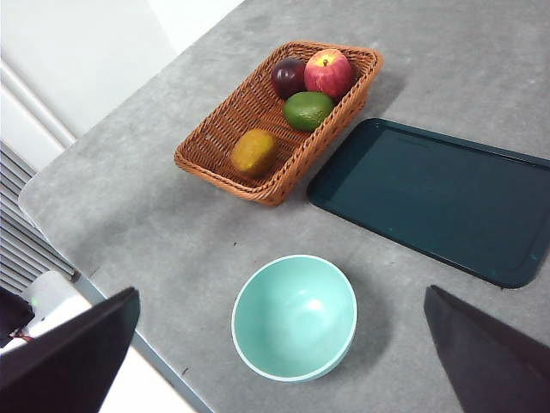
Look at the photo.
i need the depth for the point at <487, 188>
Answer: 43.2 cm.
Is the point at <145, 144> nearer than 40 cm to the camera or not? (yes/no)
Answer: No.
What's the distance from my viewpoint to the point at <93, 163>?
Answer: 71.2 cm.
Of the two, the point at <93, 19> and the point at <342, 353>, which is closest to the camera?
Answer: The point at <342, 353>.
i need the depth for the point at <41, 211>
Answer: 66.9 cm.
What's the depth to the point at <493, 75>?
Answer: 53.9 cm.
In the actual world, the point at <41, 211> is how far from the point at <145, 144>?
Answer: 20.8 cm.
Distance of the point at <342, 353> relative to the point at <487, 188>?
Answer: 25.1 cm.
